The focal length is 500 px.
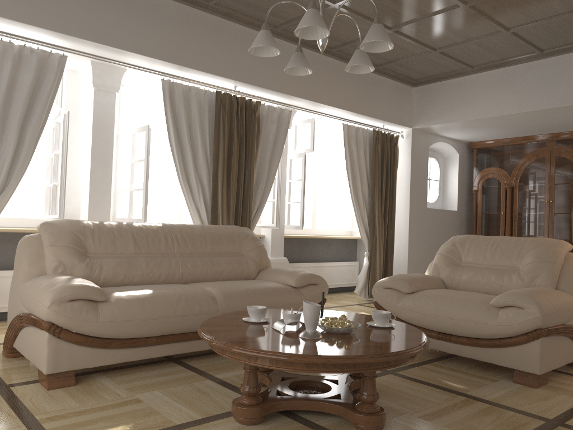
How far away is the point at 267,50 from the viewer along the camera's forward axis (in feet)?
8.67

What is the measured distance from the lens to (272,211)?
5.81 metres

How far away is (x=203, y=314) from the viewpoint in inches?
125

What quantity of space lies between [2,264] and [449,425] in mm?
3826

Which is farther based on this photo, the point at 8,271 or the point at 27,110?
the point at 8,271

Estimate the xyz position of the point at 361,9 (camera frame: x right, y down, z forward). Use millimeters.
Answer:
(682, -1863, 4496)

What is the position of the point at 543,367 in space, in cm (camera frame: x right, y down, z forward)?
(154, 91, 298)

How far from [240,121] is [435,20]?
2090 millimetres

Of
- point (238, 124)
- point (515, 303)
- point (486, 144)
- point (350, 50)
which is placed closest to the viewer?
point (515, 303)

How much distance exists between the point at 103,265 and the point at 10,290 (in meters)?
0.64

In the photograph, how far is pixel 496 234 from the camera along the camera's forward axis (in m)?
7.24

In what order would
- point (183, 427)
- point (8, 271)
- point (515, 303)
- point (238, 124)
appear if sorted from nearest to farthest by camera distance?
1. point (183, 427)
2. point (515, 303)
3. point (8, 271)
4. point (238, 124)

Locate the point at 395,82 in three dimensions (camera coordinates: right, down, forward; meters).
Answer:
(1.42, -1.72, 6.46)

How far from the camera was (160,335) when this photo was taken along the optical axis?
3010mm

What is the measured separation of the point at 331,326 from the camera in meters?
2.48

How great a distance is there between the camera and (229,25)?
187 inches

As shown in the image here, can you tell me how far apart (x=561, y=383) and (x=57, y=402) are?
2.91m

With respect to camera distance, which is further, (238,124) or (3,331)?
(238,124)

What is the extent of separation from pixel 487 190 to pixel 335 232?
236 centimetres

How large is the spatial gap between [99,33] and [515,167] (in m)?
5.73

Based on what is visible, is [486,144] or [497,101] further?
[486,144]

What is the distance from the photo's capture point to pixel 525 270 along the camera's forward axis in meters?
3.56

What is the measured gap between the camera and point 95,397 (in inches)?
99.6
